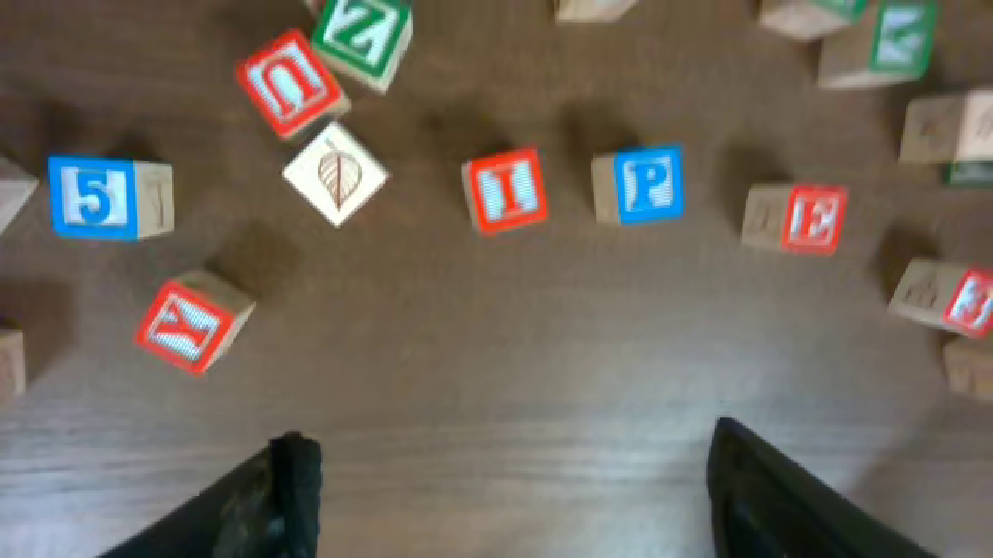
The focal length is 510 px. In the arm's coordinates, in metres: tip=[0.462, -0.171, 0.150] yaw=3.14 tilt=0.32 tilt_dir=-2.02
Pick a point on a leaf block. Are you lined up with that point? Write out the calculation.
Leaf block: at (335, 175)
Going straight down, the gripper lands at: (449, 295)
Gap right in the picture ≈ -0.046 m
Gap up in the picture ≈ 0.057 m
Picture right, in the arm's axes = (cos(yaw), sin(yaw)) = (cos(3.14), sin(3.14)) = (-1.000, 0.002)
Picture up, in the arm's axes = (-sin(yaw), cos(yaw)) = (-0.002, -1.000)
Move = gap right × picture right + gap up × picture up = -0.046 × (-1.000, 0.002) + 0.057 × (-0.002, -1.000) = (0.046, -0.057) m
New position = tip + move = (0.462, -0.171) + (0.046, -0.057) = (0.508, -0.228) m
Length of the move = √(0.046² + (-0.057)²) = 0.073 m
Lined up (within 0.02 m)? 0.073 ≥ 0.02, so no
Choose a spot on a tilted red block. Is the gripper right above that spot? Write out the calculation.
Tilted red block: at (194, 323)
Going straight down, the gripper lands at: (449, 295)
Gap right in the picture ≈ -0.105 m
Gap up in the picture ≈ -0.003 m
Picture right, in the arm's axes = (cos(yaw), sin(yaw)) = (cos(3.14), sin(3.14)) = (-1.000, 0.002)
Picture up, in the arm's axes = (-sin(yaw), cos(yaw)) = (-0.002, -1.000)
Move = gap right × picture right + gap up × picture up = -0.105 × (-1.000, 0.002) + (-0.003) × (-0.002, -1.000) = (0.105, 0.003) m
New position = tip + move = (0.462, -0.171) + (0.105, 0.003) = (0.567, -0.168) m
Length of the move = √(0.105² + 0.003²) = 0.105 m
Lined up (within 0.02 m)? 0.105 ≥ 0.02, so no
